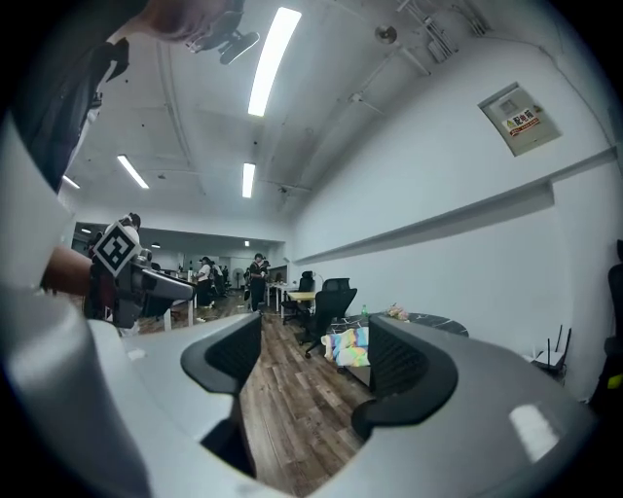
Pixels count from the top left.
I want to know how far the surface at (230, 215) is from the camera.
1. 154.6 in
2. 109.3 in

1

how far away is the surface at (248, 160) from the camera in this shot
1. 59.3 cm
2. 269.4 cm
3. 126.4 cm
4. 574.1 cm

2

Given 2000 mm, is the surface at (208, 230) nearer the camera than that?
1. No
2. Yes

1

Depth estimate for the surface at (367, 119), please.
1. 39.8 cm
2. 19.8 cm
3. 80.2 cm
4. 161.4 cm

4

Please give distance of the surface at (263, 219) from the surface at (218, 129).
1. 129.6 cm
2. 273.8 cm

2

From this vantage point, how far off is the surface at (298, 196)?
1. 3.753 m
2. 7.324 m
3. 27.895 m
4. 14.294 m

1

